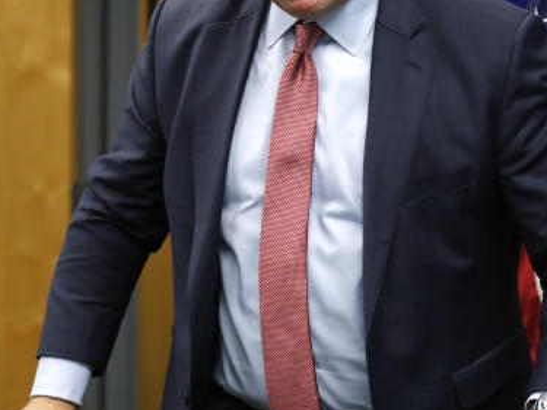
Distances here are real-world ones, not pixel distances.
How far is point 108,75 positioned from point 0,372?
84cm

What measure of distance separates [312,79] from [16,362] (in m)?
4.62

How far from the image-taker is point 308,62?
4146 millimetres

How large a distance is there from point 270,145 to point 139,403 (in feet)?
17.4

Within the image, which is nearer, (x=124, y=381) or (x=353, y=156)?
(x=353, y=156)

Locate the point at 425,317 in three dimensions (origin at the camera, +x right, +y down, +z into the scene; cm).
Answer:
(18, 14, 402)

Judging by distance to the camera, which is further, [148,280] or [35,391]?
[148,280]

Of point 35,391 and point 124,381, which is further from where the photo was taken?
point 124,381

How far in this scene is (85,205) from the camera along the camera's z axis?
4.41 meters

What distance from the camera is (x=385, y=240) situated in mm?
3960

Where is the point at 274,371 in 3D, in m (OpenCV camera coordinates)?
(0.00, 0.20, 4.02)

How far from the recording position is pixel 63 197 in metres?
8.59

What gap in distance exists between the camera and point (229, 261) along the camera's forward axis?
4174 millimetres

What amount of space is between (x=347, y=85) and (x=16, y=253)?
4578mm

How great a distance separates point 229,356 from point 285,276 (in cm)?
20

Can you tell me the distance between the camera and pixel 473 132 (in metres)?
4.06

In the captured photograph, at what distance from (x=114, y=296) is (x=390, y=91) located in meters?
0.50

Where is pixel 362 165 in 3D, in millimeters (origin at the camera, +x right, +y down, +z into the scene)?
(109, -48, 4053)

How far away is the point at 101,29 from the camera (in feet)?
28.8

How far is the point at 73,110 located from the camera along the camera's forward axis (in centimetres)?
858

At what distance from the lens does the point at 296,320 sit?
4.01m
